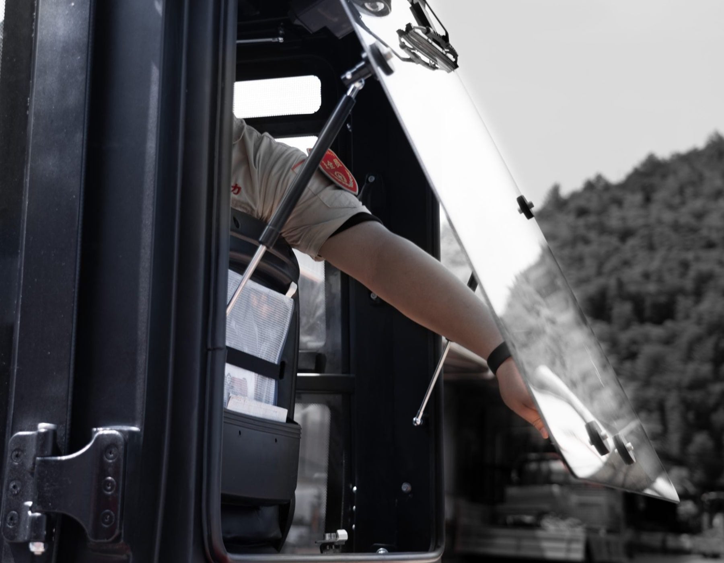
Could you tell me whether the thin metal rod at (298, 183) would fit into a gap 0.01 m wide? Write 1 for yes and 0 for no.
0
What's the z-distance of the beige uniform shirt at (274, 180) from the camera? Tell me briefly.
Approximately 2.79 m.
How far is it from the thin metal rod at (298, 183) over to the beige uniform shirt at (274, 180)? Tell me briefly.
0.37 m or so.
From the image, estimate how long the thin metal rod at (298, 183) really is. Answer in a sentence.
That's around 0.46 m.
